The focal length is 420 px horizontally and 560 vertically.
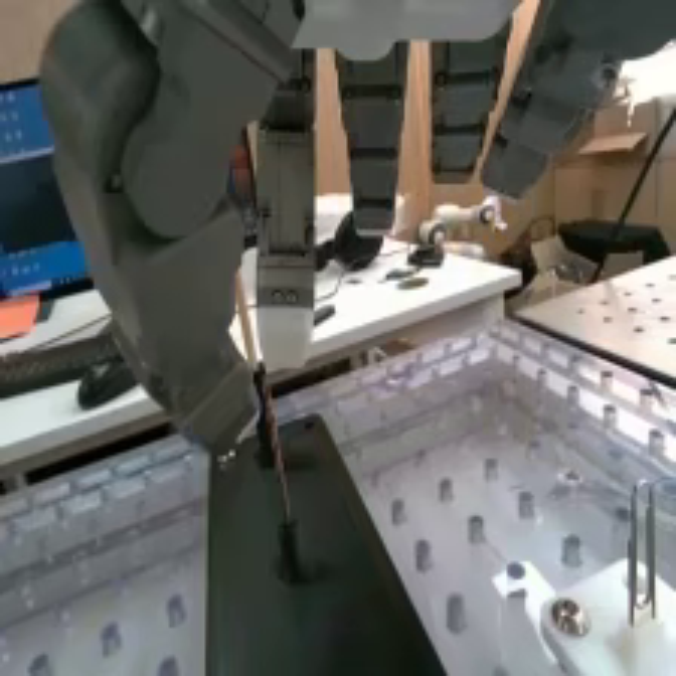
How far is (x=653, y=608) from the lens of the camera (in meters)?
0.116

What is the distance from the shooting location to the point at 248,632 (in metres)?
0.141

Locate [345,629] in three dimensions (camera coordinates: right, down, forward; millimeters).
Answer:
(1, 73, 135)

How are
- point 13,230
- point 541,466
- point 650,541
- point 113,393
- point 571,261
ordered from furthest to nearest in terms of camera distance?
point 571,261
point 13,230
point 113,393
point 541,466
point 650,541

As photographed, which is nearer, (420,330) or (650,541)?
(650,541)

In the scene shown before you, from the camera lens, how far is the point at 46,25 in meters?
2.059

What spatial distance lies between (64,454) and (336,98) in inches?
85.30

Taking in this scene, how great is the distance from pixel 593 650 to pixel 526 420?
12.0cm

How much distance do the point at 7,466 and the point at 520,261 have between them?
9.755 feet

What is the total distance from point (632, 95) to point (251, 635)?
332.4cm

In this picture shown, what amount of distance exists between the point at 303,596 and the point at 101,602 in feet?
0.319

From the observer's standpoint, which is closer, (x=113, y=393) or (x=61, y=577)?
(x=61, y=577)

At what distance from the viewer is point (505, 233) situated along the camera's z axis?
2981 millimetres

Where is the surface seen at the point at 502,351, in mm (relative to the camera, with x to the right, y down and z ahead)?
(117, 8, 302)

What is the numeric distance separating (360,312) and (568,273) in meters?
2.070

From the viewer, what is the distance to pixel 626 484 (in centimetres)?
17.5

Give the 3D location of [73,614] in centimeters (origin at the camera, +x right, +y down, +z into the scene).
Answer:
(-11.5, 9.0, 17.6)

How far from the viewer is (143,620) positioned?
0.166 metres

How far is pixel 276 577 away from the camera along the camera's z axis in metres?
0.158

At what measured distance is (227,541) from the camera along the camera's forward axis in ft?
0.588

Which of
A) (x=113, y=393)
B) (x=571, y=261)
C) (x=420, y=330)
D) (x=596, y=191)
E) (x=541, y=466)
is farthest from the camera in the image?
(x=596, y=191)

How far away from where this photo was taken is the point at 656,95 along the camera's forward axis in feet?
8.043

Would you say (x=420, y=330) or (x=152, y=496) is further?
(x=420, y=330)
